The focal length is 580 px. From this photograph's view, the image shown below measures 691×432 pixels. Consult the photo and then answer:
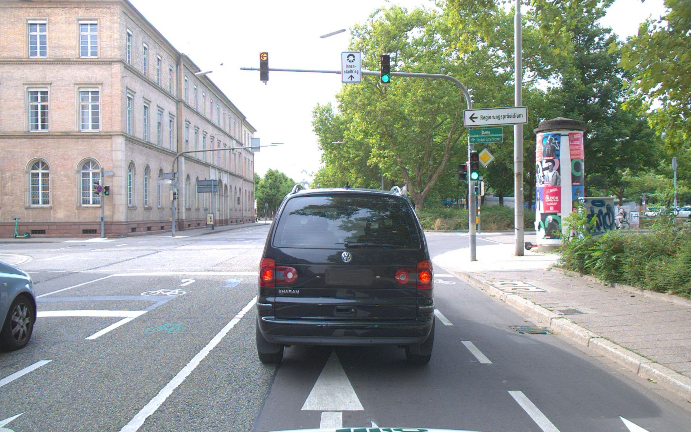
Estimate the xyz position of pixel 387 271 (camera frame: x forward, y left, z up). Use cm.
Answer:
(522, -33, -51)

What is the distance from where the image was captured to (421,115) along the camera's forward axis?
36685mm

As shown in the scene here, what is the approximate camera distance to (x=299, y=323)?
513cm

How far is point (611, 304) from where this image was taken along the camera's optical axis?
8.79 meters

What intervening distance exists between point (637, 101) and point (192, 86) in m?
43.6

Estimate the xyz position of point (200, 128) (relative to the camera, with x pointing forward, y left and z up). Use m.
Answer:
(54.05, 14.04, 7.47)

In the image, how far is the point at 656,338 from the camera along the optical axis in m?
6.62

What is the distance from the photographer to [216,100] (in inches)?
2422

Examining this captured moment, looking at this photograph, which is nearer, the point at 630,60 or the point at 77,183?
the point at 630,60

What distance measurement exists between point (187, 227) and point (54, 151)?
48.9 feet

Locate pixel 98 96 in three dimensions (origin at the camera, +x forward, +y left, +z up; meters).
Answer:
(38.91, 16.94, 7.38)

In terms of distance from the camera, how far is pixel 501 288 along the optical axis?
36.7 feet

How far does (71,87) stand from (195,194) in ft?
59.9

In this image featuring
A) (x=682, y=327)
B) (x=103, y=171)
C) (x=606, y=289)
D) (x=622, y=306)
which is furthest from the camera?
(x=103, y=171)

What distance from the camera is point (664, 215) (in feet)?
36.7

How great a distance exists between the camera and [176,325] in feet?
25.6

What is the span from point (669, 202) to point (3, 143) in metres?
35.8

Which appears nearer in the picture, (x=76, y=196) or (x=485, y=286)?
(x=485, y=286)

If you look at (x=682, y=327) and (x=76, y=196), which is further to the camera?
(x=76, y=196)

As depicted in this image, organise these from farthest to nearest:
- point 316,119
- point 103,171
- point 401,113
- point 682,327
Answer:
point 316,119 > point 401,113 > point 103,171 > point 682,327

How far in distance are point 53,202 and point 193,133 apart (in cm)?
1780

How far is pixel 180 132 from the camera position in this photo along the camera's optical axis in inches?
1859

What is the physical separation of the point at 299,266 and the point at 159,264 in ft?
42.7
